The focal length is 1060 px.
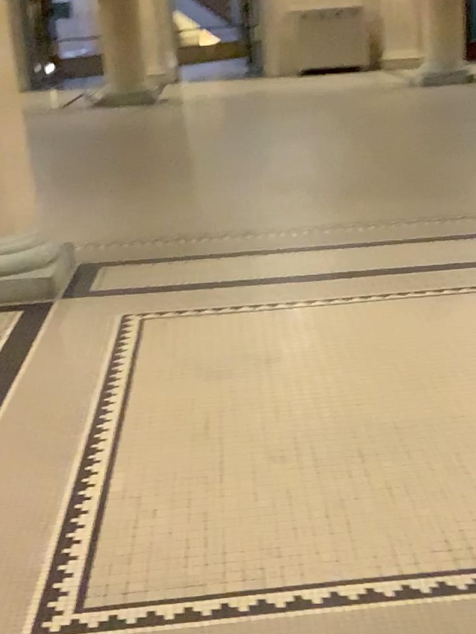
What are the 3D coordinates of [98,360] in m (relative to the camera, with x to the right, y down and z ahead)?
(-0.52, 0.16, 4.02)

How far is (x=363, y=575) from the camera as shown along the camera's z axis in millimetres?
2365

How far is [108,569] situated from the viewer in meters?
2.50

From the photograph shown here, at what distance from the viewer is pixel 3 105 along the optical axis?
4.75 m

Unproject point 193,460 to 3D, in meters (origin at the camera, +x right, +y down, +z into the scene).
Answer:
(-0.13, 0.41, 3.06)

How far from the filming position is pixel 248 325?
4.30 meters

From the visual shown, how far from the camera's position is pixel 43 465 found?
311 centimetres

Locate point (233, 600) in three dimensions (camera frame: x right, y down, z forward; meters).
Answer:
(-0.01, 0.62, 2.32)

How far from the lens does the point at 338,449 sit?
305 centimetres

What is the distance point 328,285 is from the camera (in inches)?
189

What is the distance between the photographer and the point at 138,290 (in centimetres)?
492

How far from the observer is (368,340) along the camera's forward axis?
4.00m
